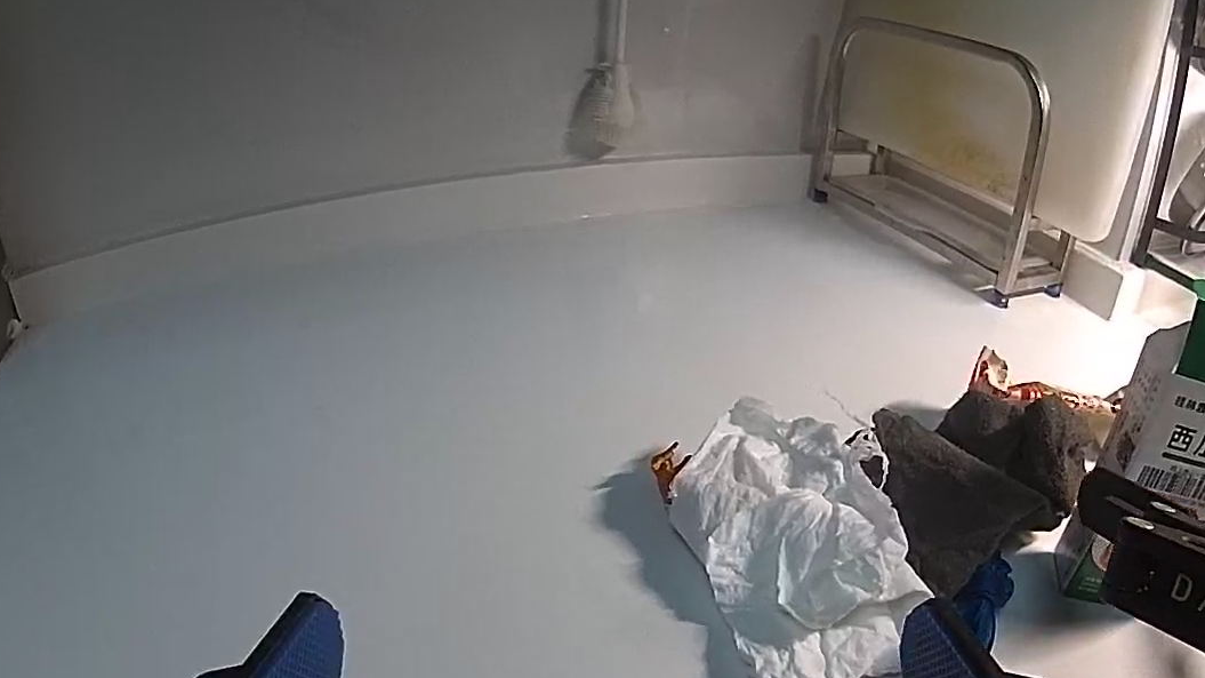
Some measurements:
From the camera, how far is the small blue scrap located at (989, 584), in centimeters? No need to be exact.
Around 20 cm.
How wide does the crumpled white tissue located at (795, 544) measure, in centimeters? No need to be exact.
Close to 6 cm.
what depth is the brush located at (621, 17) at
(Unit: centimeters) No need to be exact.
Roughly 45 cm.
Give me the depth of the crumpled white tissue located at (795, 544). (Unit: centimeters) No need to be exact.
About 21 cm from the camera.
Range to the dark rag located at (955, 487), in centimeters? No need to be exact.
22 cm.
